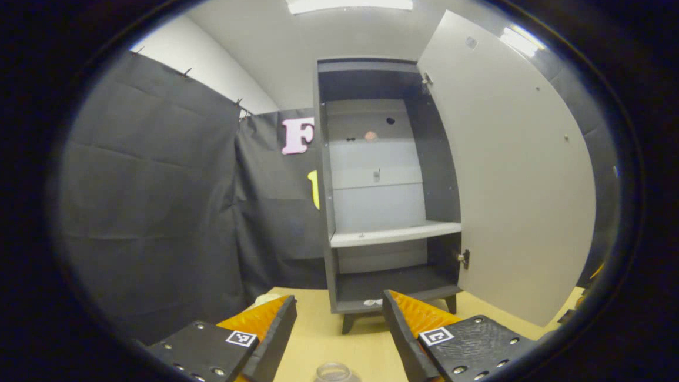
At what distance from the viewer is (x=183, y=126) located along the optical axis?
2.411 feet

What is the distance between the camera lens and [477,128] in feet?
1.058

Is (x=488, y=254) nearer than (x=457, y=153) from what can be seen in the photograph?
Yes

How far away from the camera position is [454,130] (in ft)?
1.358

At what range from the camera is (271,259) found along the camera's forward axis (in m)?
0.986

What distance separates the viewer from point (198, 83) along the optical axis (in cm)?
81.2

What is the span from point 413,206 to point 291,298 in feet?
2.174

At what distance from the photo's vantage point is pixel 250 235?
1008 millimetres

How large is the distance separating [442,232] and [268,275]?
99.3 centimetres

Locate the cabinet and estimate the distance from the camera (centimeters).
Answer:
[383, 206], 70.5 centimeters

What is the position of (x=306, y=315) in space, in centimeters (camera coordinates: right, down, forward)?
(-12.1, 54.1, 56.3)

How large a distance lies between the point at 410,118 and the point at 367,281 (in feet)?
2.517

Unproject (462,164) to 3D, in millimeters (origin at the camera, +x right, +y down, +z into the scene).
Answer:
(318, -79, 409)

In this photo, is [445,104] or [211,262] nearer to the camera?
[445,104]

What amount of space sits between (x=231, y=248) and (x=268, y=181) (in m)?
0.522

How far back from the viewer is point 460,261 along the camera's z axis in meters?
0.410

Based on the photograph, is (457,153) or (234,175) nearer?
(457,153)

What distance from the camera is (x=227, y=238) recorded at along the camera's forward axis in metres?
0.920
